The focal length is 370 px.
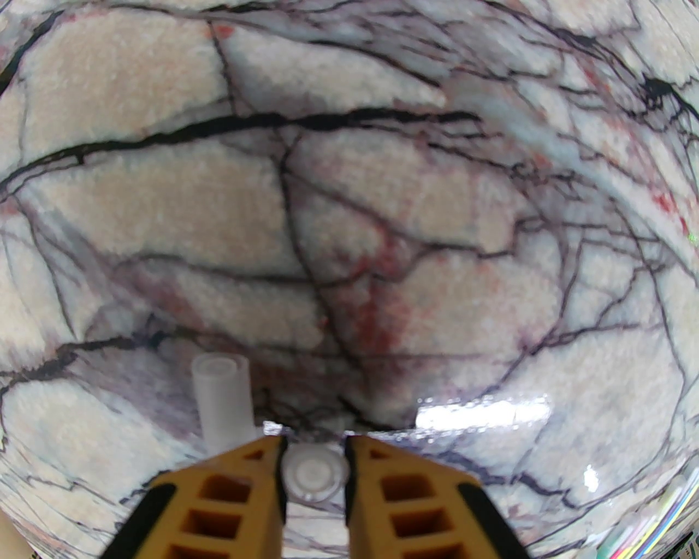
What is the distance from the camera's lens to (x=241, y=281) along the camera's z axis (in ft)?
0.300

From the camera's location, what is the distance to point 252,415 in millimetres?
95

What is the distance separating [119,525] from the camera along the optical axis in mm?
129

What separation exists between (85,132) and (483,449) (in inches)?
6.22

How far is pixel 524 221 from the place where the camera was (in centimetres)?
8.1

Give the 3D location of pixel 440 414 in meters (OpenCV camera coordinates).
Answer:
(0.036, 0.042, 0.095)

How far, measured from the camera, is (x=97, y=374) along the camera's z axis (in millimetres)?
104

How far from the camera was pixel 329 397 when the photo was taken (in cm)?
9.7

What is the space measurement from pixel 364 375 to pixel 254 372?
0.030 m

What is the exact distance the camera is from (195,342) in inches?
3.80

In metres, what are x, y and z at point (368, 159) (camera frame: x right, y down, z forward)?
(0.012, -0.025, 0.082)

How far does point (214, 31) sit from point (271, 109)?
0.029 m

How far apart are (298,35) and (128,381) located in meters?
0.114

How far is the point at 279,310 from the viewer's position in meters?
0.092

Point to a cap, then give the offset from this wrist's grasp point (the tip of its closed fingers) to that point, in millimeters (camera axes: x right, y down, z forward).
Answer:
(314, 474), offset (5, -1, -21)
